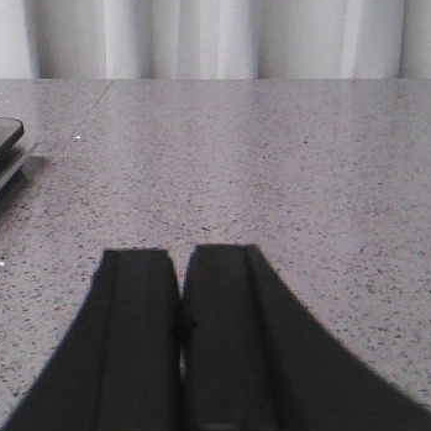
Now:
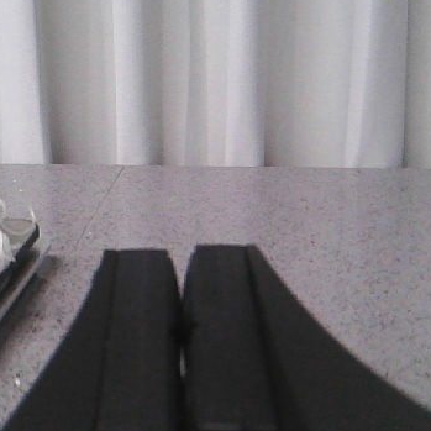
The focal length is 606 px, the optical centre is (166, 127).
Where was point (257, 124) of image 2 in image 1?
[251, 36]
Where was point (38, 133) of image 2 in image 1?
[25, 48]
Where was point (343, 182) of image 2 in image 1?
[339, 91]
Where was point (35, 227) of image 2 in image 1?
[19, 124]
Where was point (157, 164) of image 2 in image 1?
[148, 78]
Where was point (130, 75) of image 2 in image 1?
out of view
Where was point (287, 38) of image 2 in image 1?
out of view
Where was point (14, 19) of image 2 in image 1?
out of view
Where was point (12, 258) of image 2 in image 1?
out of view
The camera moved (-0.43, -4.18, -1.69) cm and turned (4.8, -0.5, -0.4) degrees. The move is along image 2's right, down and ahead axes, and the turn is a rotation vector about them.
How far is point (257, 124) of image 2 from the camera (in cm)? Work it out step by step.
Same point in image 1: (251, 36)
Lens distortion: small
Without the rotation = (251, 36) rotated by (-4.8, 0.5, 0.4) degrees = (256, 88)
Parallax in y = 88 - 124 = -36 px
Pixels from centre = 88 - 127 = -39 px
Depth = (focal length * move down - pixels from centre * move ahead) / parallax = (606 * (-4.18) - (-39) * (-1.69)) / (-36) = (-2533.08 - 65.91) / (-36) = -2598.99 / (-36) = 72.2 cm
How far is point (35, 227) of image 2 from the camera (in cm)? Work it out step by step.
Same point in image 1: (19, 124)
Lens distortion: small
Without the rotation = (19, 124) rotated by (-4.8, 0.5, 0.4) degrees = (24, 174)
Parallax in y = 174 - 227 = -53 px
Pixels from centre = 174 - 127 = 47 px
Depth = (focal length * move down - pixels from centre * move ahead) / parallax = (606 * (-4.18) - 47 * (-1.69)) / (-53) = (-2533.08 - (-79.43)) / (-53) = -2453.65 / (-53) = 46.3 cm
